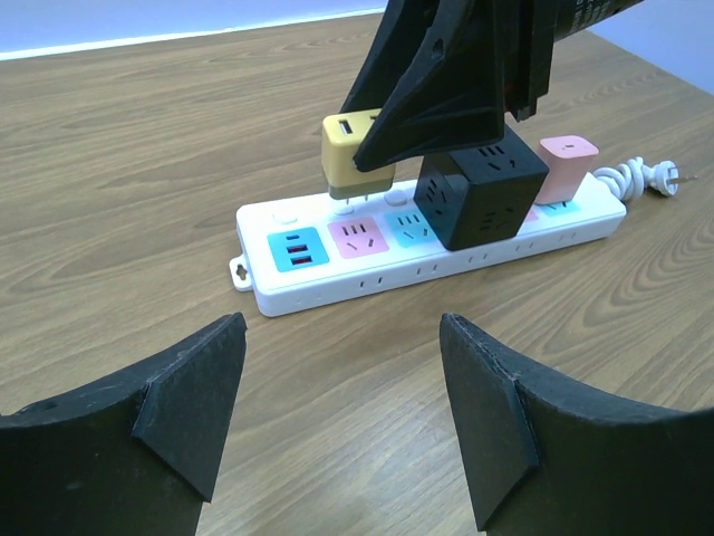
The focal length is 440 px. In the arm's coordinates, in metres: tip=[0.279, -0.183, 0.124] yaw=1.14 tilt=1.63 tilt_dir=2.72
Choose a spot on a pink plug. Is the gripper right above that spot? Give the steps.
Pink plug: pixel (569, 155)
Where the gripper would land: (328, 448)
Offset right in the image ≈ 0.159 m
Offset up in the image ≈ 0.182 m
Image right, in the arm's axes = (cos(yaw), sin(yaw)) = (cos(1.14), sin(1.14)) = (0.418, 0.909)
Image up, in the arm's axes = (-sin(yaw), cos(yaw)) = (-0.909, 0.418)
Move = offset right · image right + offset up · image up = 0.159 · (0.418, 0.909) + 0.182 · (-0.909, 0.418) = (-0.099, 0.221) m
New position = tip + move = (0.279, -0.183) + (-0.099, 0.221) = (0.180, 0.038) m
Length of the move = √((-0.099)² + 0.221²) = 0.242 m
Lined up (within 0.02 m)? 0.242 ≥ 0.02, so no
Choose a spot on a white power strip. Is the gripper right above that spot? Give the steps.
White power strip: pixel (318, 250)
Where the gripper would land: (328, 448)
Offset right in the image ≈ -0.013 m
Offset up in the image ≈ 0.113 m
Image right, in the arm's axes = (cos(yaw), sin(yaw)) = (cos(1.14), sin(1.14)) = (0.418, 0.909)
Image up, in the arm's axes = (-sin(yaw), cos(yaw)) = (-0.909, 0.418)
Move = offset right · image right + offset up · image up = -0.013 · (0.418, 0.909) + 0.113 · (-0.909, 0.418) = (-0.108, 0.035) m
New position = tip + move = (0.279, -0.183) + (-0.108, 0.035) = (0.171, -0.148) m
Length of the move = √((-0.108)² + 0.035²) = 0.114 m
Lined up (within 0.02 m)? 0.114 ≥ 0.02, so no
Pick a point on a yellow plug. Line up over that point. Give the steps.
Yellow plug: pixel (346, 131)
Where the gripper would land: (328, 448)
Offset right in the image ≈ -0.002 m
Offset up in the image ≈ 0.129 m
Image right, in the arm's axes = (cos(yaw), sin(yaw)) = (cos(1.14), sin(1.14)) = (0.418, 0.909)
Image up, in the arm's axes = (-sin(yaw), cos(yaw)) = (-0.909, 0.418)
Move = offset right · image right + offset up · image up = -0.002 · (0.418, 0.909) + 0.129 · (-0.909, 0.418) = (-0.118, 0.052) m
New position = tip + move = (0.279, -0.183) + (-0.118, 0.052) = (0.161, -0.131) m
Length of the move = √((-0.118)² + 0.052²) = 0.129 m
Already lined up (within 0.02 m)? 0.129 ≥ 0.02, so no
